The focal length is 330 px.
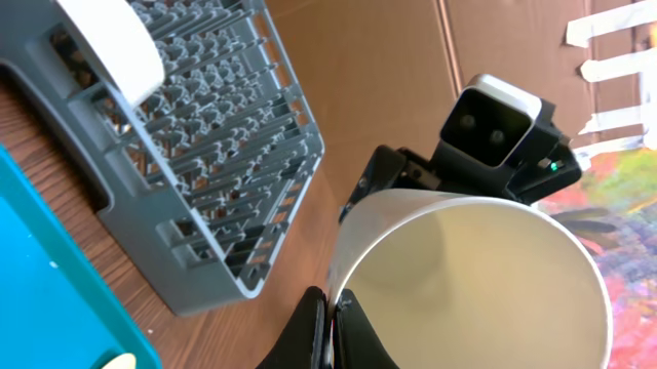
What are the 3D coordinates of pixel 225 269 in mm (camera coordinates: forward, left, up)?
(359, 112, -90)

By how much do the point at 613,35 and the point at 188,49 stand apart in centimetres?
98.2

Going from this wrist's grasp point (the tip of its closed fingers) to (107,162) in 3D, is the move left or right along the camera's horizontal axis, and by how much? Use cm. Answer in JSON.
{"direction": "left", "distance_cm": 21.2}

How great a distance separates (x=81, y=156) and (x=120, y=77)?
0.093m

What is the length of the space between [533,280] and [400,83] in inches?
34.58

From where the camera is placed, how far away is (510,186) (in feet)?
0.895

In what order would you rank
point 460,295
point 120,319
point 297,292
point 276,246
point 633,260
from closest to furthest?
point 460,295 → point 120,319 → point 276,246 → point 297,292 → point 633,260

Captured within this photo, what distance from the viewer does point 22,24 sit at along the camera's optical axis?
266mm

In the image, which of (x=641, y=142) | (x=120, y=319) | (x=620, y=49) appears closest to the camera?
(x=120, y=319)

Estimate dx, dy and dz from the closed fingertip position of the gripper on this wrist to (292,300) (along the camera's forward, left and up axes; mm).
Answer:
(571, 73, -197)

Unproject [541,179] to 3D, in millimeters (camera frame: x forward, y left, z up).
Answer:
(272, -175, 5)

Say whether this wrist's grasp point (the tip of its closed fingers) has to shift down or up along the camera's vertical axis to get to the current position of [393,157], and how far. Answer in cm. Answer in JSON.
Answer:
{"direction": "up", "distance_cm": 5.2}

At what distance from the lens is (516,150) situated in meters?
0.189

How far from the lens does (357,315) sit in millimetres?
75

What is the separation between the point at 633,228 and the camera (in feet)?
3.338

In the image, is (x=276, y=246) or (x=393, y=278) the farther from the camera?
(x=276, y=246)

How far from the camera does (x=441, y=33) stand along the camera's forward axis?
857mm

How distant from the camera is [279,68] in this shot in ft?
2.356

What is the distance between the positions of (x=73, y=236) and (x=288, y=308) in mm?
418

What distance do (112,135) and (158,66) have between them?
8.0cm

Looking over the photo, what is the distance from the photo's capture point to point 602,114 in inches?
35.24

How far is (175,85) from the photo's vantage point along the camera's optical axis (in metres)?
0.475

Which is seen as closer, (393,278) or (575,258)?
(575,258)

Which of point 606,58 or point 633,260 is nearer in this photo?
point 606,58

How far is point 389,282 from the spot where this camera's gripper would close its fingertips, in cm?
5.5

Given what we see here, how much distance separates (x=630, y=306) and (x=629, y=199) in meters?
0.432

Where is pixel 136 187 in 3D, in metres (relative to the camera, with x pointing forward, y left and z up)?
(0.328, 0.191, -0.001)
